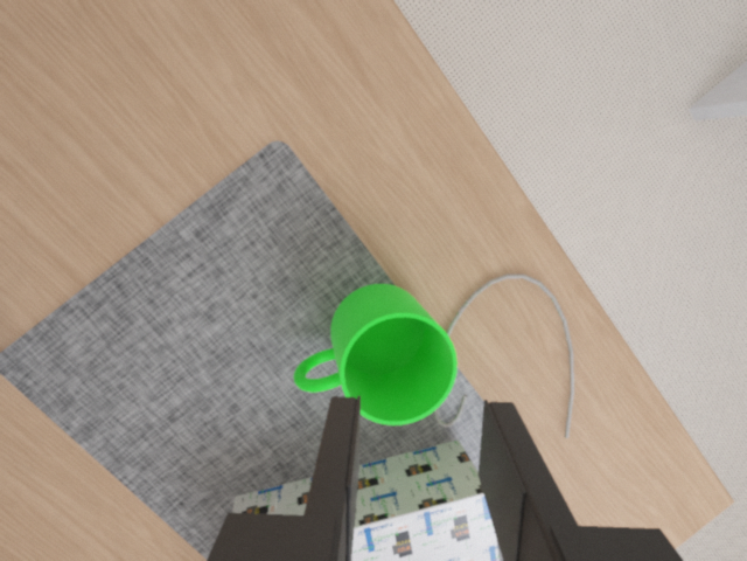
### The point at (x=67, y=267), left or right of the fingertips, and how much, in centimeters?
Left by 27.0 cm

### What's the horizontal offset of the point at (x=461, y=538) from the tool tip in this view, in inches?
Right by 2.3 in

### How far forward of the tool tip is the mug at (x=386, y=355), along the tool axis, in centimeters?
33.7 cm

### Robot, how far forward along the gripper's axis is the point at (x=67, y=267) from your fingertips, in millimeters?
295 mm

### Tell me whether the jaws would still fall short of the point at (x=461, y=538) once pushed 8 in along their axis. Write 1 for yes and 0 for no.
1

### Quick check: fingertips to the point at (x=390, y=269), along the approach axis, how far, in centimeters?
34.3 cm

